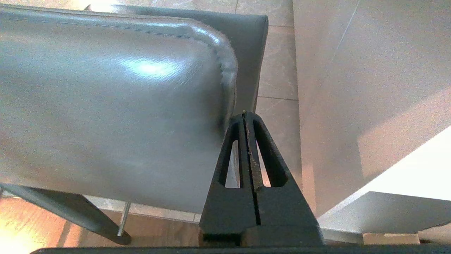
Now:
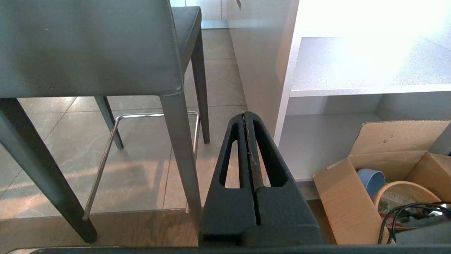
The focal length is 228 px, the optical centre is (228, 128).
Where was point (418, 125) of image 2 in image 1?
out of view
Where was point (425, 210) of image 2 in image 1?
out of view
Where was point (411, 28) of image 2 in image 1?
out of view
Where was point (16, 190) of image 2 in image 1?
hidden
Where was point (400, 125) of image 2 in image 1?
out of view
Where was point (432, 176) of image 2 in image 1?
out of view
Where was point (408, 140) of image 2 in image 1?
out of view
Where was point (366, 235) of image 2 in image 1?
out of view
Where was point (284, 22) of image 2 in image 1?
[401, 112]
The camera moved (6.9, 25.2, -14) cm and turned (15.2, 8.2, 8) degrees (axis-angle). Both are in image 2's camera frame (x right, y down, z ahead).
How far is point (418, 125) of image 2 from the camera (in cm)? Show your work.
In image 1: out of view, so can't triangulate
Depth by eye ≈ 61.1 cm
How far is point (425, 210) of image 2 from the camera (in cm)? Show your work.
In image 1: out of view, so can't triangulate
Depth by eye ≈ 59.1 cm
